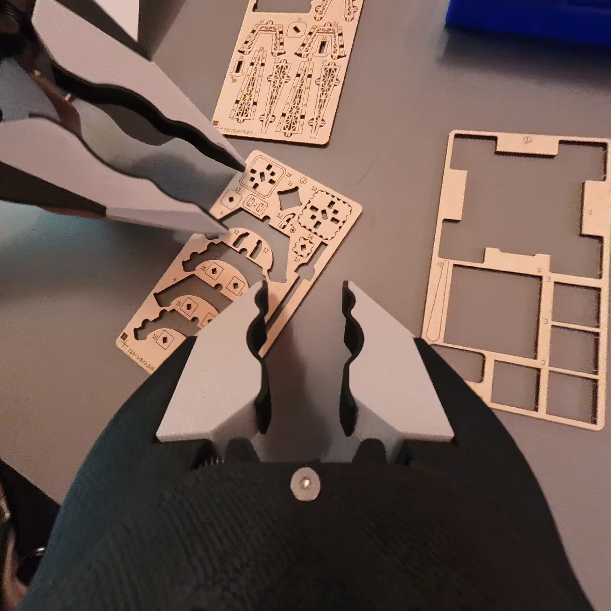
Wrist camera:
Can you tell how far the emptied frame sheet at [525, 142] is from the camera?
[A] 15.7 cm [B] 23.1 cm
A
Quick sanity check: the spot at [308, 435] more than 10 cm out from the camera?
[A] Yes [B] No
A
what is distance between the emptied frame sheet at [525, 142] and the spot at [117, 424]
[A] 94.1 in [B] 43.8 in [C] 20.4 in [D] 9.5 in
D
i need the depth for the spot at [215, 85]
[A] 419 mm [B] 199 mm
B
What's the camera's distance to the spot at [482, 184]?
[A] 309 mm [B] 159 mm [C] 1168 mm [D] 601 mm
B
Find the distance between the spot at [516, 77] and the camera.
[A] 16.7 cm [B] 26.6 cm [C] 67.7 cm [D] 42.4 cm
A
